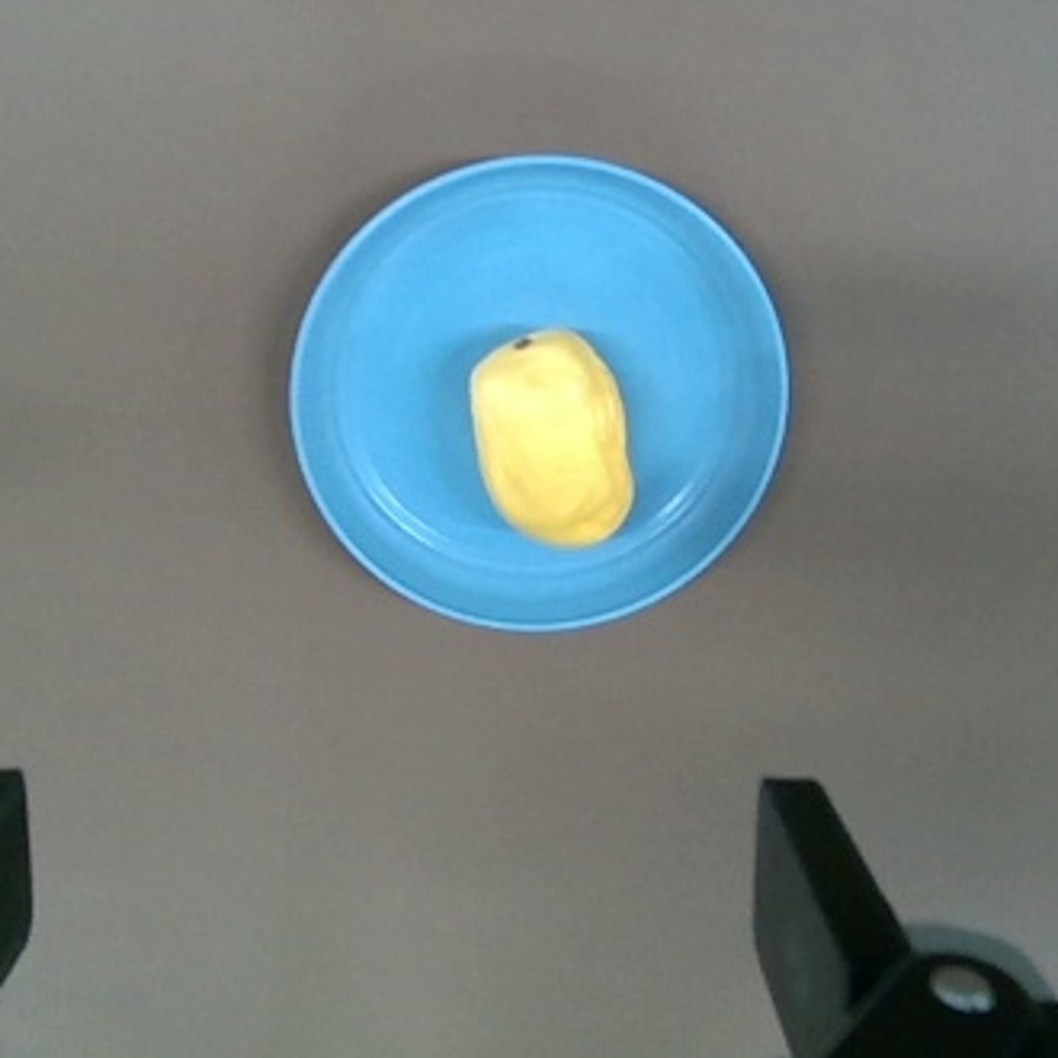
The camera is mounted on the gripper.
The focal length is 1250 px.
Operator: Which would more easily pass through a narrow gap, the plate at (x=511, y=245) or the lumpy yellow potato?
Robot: The lumpy yellow potato.
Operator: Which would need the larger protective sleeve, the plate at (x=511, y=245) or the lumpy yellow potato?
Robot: The plate.
